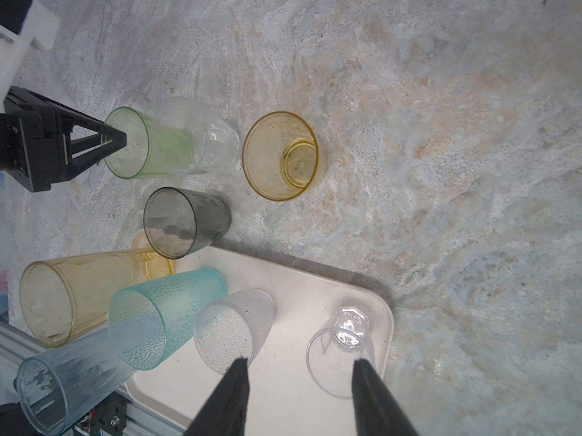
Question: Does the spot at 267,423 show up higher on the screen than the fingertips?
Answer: No.

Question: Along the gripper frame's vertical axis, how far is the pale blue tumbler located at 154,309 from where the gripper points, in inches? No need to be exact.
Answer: 4 in down.

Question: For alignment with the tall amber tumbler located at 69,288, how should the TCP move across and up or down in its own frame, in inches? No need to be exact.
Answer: 9 in to the left / 3 in down.

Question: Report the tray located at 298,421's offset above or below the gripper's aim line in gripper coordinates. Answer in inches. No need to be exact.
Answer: 11 in down.

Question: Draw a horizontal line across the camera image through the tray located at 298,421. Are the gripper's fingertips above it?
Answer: Yes.

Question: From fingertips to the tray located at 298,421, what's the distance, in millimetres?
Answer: 315 mm.

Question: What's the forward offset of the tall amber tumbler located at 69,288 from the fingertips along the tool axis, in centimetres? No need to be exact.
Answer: 14 cm.

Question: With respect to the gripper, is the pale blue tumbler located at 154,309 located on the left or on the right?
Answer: Left.

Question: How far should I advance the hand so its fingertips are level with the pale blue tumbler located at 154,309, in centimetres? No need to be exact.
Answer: 13 cm.

